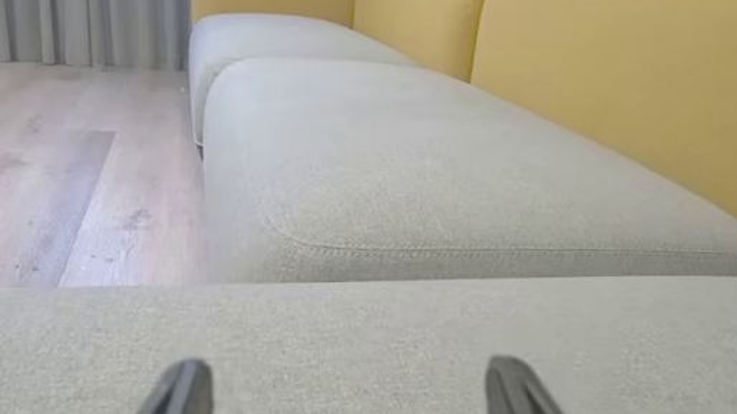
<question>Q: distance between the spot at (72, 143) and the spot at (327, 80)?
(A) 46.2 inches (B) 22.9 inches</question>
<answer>(A) 46.2 inches</answer>
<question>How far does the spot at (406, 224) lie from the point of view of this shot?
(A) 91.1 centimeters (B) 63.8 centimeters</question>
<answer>(B) 63.8 centimeters</answer>
